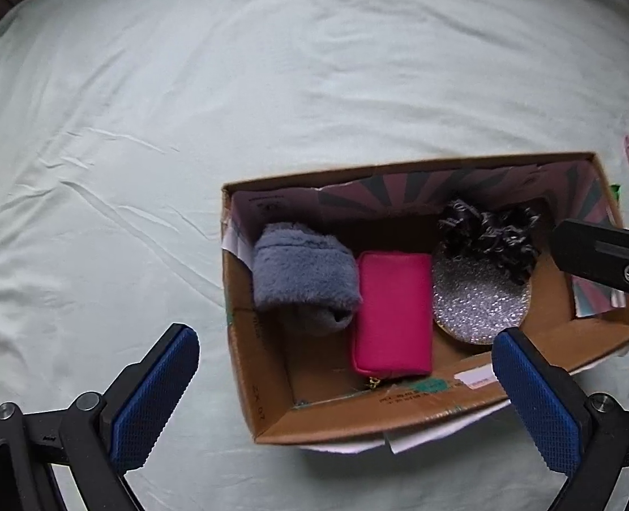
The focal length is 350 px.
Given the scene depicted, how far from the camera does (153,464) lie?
263 millimetres

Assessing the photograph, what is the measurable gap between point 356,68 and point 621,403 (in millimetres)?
475

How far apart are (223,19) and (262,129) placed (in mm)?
200

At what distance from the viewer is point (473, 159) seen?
218 mm

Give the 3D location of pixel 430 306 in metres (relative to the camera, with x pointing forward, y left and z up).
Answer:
(0.258, -0.089, -0.040)

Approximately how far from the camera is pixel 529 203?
29.2 cm

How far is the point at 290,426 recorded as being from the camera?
20.2cm

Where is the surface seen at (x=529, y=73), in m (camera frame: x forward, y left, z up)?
(0.332, -0.265, 0.226)

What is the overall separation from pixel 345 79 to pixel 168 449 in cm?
40.8

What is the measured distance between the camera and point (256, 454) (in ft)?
0.86

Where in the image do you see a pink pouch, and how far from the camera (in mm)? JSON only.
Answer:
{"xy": [395, 313], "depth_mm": 250}

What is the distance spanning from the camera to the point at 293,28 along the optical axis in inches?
14.19

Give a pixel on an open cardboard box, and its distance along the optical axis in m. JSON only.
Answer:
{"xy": [268, 409], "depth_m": 0.212}

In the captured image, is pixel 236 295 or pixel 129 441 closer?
pixel 129 441

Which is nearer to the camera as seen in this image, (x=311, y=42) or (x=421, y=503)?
(x=421, y=503)

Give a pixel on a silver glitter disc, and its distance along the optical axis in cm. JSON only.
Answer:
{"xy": [476, 299], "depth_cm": 26.9}

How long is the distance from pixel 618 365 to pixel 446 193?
0.27 metres

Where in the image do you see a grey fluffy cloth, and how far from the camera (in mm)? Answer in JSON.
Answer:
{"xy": [300, 279], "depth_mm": 214}

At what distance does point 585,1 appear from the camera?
1.158 ft

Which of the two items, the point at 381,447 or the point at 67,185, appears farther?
the point at 67,185

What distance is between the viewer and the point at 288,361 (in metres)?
0.28
